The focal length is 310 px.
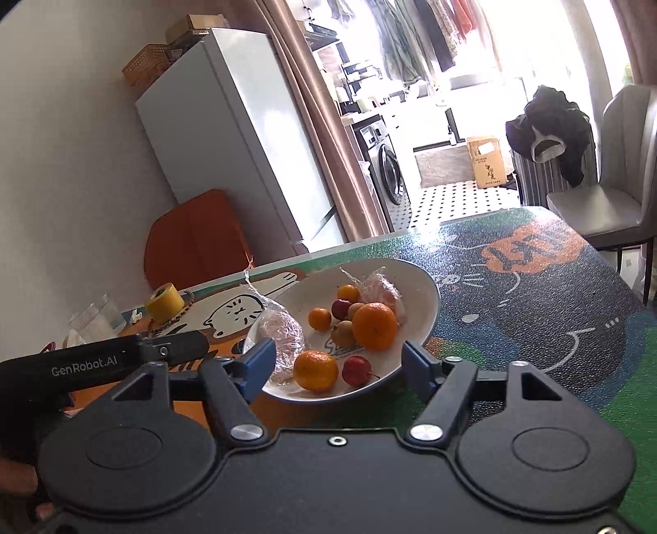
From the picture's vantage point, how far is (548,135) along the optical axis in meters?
1.004

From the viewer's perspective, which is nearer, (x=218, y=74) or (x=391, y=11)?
(x=218, y=74)

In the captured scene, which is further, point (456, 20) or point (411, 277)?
point (456, 20)

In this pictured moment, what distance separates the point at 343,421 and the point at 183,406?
0.204m

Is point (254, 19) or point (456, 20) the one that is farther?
point (456, 20)

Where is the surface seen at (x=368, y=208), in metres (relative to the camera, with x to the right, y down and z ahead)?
(0.153, -0.302, 1.459)

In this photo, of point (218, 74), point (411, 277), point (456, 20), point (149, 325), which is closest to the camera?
point (411, 277)

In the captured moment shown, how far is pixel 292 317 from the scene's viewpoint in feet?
1.095

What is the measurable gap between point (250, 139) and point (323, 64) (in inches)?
77.64

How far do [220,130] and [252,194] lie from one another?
0.864 ft

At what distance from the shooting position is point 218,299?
536 mm

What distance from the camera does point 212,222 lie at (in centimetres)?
102.9

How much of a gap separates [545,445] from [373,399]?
21.0cm

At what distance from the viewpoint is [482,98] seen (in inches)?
86.22

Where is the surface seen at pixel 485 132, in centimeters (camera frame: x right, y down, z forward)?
(136.2, -126.4, 235.7)

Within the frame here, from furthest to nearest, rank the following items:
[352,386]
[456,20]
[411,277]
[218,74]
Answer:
[456,20] → [218,74] → [411,277] → [352,386]

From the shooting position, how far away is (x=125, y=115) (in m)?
0.936

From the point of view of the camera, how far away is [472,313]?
28.0 cm

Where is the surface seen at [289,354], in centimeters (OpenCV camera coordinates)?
(-4.6, 8.0, 28.4)

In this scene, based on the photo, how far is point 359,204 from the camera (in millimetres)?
1357

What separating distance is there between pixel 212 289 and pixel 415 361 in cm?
55.2

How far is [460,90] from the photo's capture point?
2.240 m

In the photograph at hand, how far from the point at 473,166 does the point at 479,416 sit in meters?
2.644
